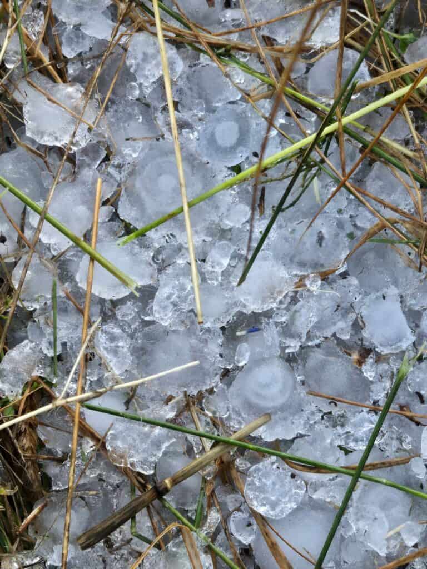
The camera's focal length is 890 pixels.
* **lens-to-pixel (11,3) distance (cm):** 30.7
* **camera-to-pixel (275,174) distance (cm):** 31.0
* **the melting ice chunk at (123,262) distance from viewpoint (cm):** 30.0
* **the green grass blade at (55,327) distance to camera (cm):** 30.0
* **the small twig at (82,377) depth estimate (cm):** 29.6
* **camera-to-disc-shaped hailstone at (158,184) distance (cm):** 29.8
